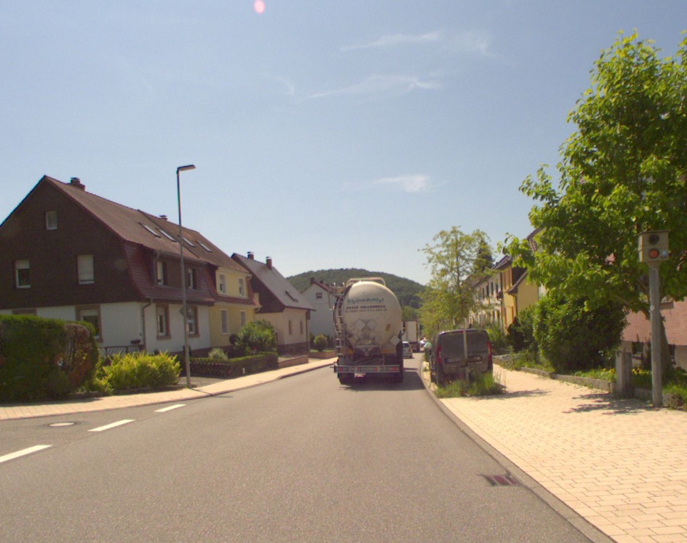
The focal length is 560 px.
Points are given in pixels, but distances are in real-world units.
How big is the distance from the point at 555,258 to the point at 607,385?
3886 mm

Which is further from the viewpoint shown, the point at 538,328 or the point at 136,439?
the point at 538,328

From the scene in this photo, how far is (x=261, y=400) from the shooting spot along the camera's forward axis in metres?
15.8

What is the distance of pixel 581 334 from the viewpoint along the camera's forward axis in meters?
16.4

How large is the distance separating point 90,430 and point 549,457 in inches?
321

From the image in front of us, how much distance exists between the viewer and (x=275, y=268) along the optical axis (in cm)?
6356

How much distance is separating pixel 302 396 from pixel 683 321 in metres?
10.8

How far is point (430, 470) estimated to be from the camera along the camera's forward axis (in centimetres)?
649

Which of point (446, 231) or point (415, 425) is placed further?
point (446, 231)

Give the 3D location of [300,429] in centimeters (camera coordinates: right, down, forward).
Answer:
(-80, 288, 993)

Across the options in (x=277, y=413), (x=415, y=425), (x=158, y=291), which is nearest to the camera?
(x=415, y=425)

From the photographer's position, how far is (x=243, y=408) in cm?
1368

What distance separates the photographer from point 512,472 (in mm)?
6390

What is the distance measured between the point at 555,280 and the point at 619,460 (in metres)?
7.35

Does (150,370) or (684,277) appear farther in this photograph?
(150,370)

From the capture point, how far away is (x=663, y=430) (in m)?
8.01

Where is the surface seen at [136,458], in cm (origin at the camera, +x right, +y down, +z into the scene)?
(-291, 259, 752)

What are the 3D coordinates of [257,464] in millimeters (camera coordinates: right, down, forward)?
(-1131, 2477, 6950)

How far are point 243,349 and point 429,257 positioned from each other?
62.0 feet

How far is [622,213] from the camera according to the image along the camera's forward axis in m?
11.8

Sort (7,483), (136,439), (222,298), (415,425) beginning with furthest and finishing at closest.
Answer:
1. (222,298)
2. (415,425)
3. (136,439)
4. (7,483)

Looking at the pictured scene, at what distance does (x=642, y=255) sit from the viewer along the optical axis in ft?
34.4

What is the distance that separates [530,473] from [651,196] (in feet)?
28.2
